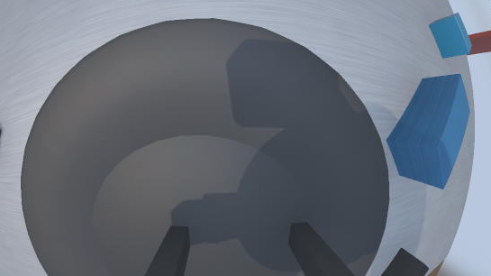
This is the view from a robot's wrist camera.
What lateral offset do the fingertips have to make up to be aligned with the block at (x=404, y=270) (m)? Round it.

0.15 meters to the right.

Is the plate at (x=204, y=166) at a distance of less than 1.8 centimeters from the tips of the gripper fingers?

No.

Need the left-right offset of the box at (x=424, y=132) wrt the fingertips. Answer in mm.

107 millimeters to the right.

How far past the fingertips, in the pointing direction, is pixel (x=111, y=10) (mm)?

7 millimeters.

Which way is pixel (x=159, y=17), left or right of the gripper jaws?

Left.

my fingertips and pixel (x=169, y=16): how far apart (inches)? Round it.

5 inches.

